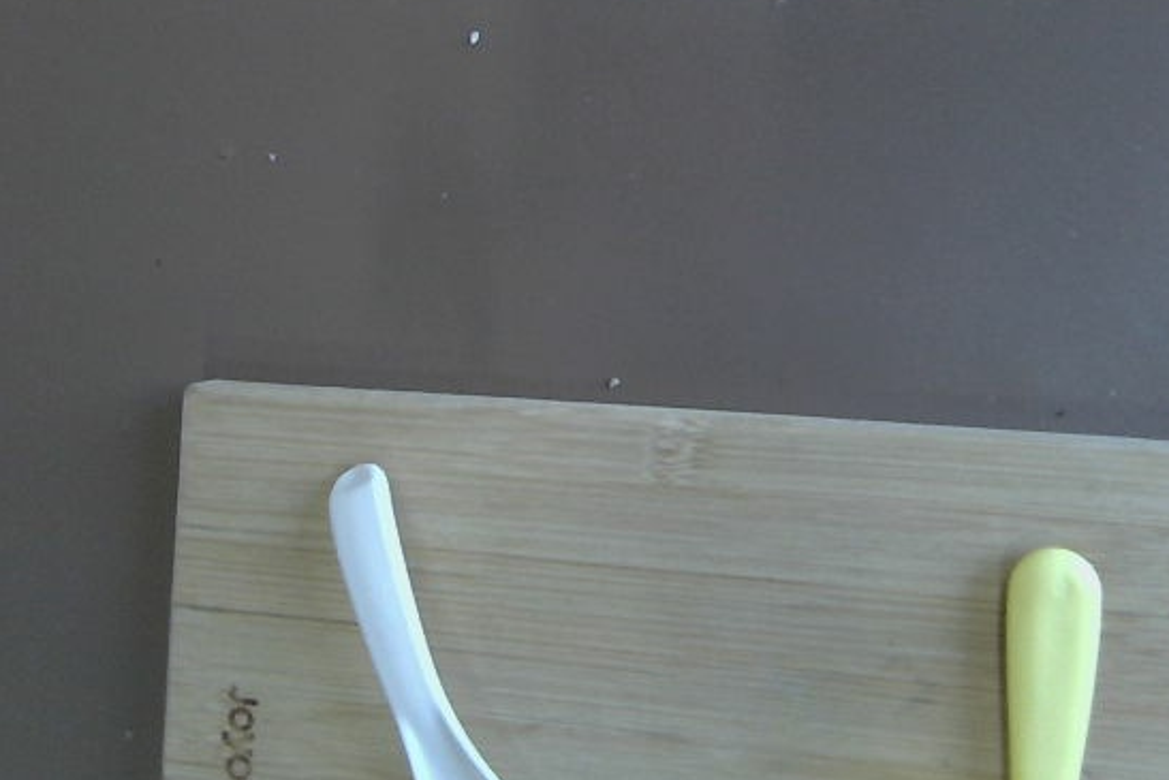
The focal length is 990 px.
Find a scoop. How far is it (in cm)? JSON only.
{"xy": [1054, 601], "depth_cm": 24.1}
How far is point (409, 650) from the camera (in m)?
0.255
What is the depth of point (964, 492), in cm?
25.3
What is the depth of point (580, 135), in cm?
28.7
